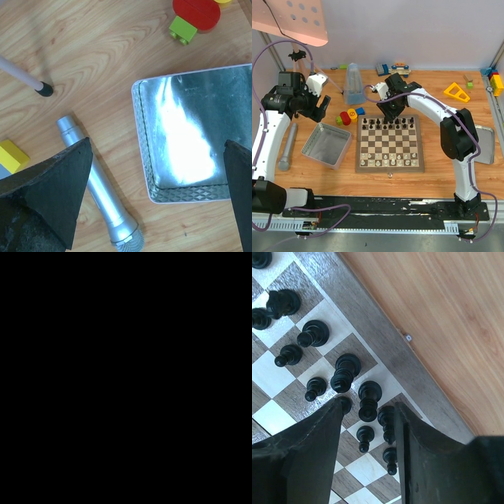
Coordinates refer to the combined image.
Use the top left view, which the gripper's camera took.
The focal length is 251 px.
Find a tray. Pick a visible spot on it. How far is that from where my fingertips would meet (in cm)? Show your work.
Where the fingertips would meet: pixel (157, 145), depth ≈ 14.9 cm
Tray: pixel (141, 125), depth ≈ 36.1 cm
Forward = object depth - fingertip depth = 36.1 - 14.9 = 21.2 cm
Right of the fingertips ≈ -2.4 cm
Down from the fingertips ≈ -0.4 cm
Distance = sqrt(forward^2 + right^2 + down^2) = sqrt(21.2^2 + (-2.4)^2 + (-0.4)^2) = 21.3 cm
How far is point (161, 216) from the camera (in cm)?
39.9
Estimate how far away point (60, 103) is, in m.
0.389
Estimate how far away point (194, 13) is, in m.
0.311
